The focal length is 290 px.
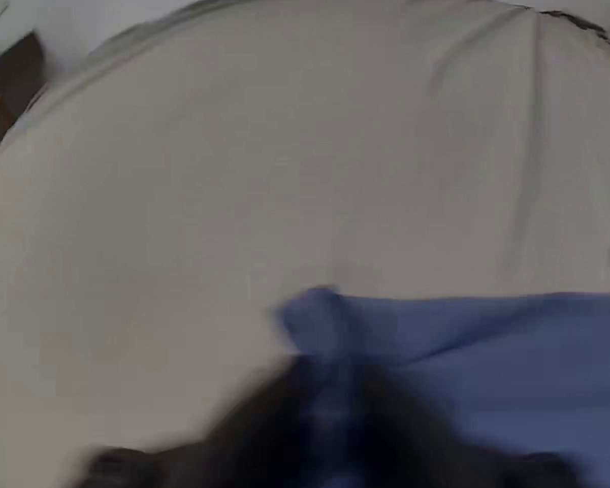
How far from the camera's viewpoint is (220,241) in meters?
0.150

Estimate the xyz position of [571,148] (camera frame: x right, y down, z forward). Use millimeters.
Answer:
(211, -76, 154)

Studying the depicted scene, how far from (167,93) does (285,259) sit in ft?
0.831

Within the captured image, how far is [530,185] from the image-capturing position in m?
0.141

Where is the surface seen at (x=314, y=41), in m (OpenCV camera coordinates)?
(0.006, -0.236, 0.285)

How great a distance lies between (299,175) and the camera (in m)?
0.167

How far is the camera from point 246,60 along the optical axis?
27.5 cm

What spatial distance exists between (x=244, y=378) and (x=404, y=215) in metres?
0.109

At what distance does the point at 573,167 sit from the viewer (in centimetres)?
14.4

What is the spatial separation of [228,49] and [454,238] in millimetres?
349

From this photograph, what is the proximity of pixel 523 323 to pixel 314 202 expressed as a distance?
0.399ft

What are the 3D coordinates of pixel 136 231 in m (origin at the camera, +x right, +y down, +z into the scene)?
(-0.107, -0.007, 0.164)

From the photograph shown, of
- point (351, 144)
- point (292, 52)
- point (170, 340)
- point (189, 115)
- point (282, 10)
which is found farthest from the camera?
point (282, 10)

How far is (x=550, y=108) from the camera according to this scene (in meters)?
0.182

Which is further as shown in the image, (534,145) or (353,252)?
(534,145)

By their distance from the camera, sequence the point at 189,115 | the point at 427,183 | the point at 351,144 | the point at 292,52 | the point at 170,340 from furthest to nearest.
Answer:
the point at 292,52, the point at 189,115, the point at 351,144, the point at 427,183, the point at 170,340

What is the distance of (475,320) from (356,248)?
2.56 inches

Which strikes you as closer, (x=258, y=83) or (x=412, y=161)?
(x=412, y=161)

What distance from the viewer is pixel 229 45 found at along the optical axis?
1.045 ft

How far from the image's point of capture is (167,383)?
11.4 centimetres

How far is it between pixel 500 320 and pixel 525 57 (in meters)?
0.366

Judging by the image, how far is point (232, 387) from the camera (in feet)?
0.365
